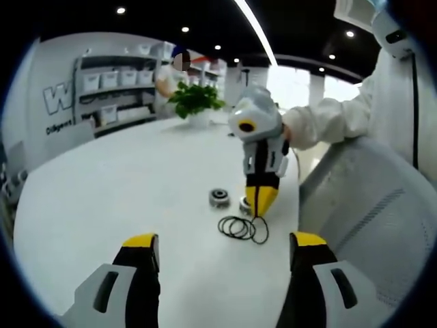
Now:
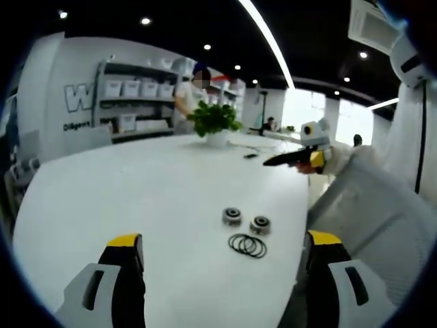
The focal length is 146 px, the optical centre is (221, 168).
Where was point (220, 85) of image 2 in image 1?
[200, 66]
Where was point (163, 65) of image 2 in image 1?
[141, 51]
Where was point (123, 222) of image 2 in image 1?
[110, 218]
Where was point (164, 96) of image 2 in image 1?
[144, 83]
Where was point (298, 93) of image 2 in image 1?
[282, 70]
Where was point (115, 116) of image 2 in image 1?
[95, 110]
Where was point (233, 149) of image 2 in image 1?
[216, 128]
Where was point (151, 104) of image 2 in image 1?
[131, 93]
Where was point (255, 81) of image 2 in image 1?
[236, 60]
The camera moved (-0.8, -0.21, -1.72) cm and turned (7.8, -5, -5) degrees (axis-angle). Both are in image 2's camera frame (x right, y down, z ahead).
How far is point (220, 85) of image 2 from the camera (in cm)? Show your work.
Match in image 1: (200, 66)
Lens distortion: too large to triangulate
Depth ≈ 332.9 cm
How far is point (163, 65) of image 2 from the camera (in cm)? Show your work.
Match in image 1: (141, 51)
Lens distortion: too large to triangulate
Depth ≈ 187.4 cm
